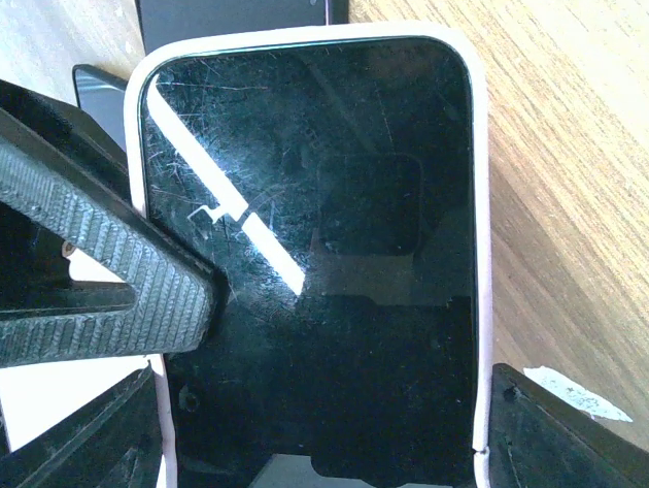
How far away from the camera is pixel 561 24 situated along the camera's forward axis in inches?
4.83

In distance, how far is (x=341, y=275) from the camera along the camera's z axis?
8.2 cm

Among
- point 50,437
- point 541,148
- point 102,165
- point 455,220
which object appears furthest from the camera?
point 541,148

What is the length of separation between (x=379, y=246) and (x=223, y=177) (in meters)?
0.035

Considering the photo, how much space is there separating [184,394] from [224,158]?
2.04 inches

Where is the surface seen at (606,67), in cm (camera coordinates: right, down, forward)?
(8.4, -5.2, 11.9)

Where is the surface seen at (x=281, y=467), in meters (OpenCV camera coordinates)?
(-0.009, 0.048, 0.087)

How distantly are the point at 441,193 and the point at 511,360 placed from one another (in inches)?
4.83

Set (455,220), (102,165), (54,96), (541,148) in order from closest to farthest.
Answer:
(455,220) → (102,165) → (541,148) → (54,96)

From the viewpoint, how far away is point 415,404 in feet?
0.271

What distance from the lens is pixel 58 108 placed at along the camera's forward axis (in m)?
0.110

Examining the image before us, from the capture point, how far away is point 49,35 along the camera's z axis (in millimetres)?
360

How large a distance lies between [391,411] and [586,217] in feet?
0.331

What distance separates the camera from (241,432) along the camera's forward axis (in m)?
0.087

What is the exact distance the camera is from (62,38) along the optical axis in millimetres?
346

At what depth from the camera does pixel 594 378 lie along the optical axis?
0.495 ft

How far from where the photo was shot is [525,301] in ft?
0.521

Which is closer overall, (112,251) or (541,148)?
(112,251)

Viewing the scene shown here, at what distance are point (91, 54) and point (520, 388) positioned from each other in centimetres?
38.0

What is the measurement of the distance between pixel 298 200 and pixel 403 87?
0.030 metres

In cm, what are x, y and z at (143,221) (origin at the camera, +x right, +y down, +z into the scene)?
(-3.7, -0.5, 8.2)

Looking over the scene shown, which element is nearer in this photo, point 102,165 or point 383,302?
point 383,302

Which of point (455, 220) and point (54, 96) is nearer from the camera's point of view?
point (455, 220)
